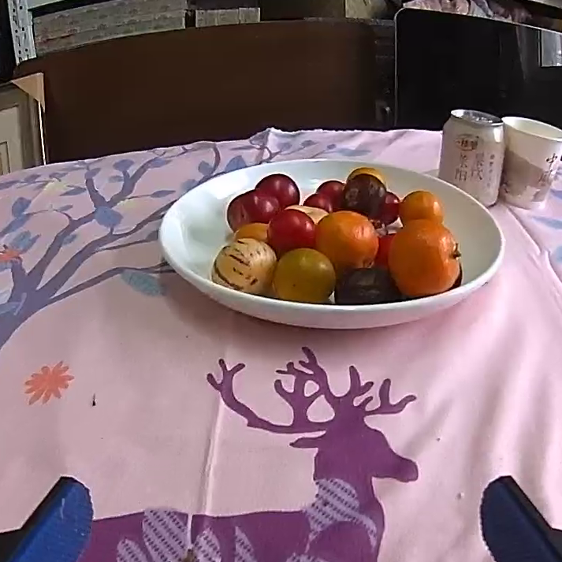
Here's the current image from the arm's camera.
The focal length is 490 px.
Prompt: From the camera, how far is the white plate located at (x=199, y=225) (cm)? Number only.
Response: 37.9

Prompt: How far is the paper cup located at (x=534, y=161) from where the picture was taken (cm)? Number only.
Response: 40.4

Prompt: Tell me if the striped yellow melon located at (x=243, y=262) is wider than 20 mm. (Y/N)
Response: Y.

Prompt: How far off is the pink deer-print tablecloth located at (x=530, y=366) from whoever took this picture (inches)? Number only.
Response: 10.5

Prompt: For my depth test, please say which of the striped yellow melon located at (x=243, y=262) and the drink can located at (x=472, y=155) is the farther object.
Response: drink can

